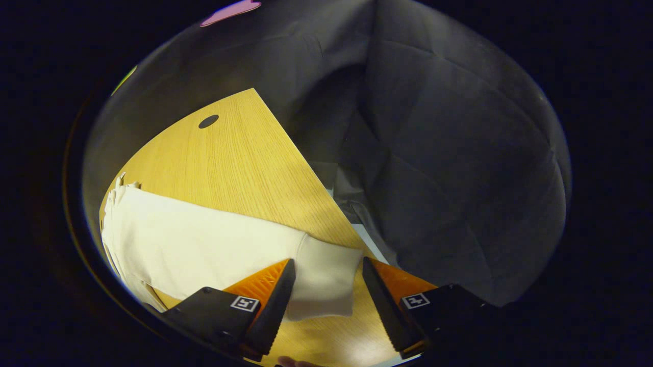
Input: At what distance from the camera does the surface at (384,211) appear? Roughly is fine.
Output: The surface at (384,211) sits about 567 mm away.
Input: Looking at this photo, is the surface at (466,164) farther from the camera than the surface at (195,218)? Write 1 for yes and 0 for no.
Output: 1
Input: Next, the distance between the surface at (466,164) and the surface at (264,158). Roughly is fine.
Output: Best guess: 370 mm.
Input: What's the camera-distance offset of the surface at (264,158) beyond the surface at (328,269)? Roughly is fine.
Output: Something like 70 mm.
Input: Is it the surface at (404,119) or the surface at (363,128) that's closer to the camera?
Output: I'd say the surface at (404,119).
Input: Estimate the real-world distance between the surface at (384,211) and the surface at (328,269). Roughly is fine.
Output: roughly 495 mm
